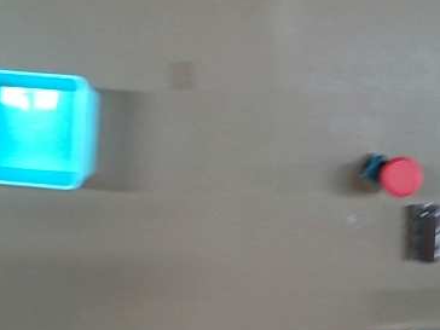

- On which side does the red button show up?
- right
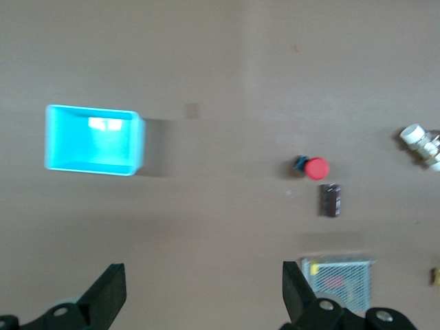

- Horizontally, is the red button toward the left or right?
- right
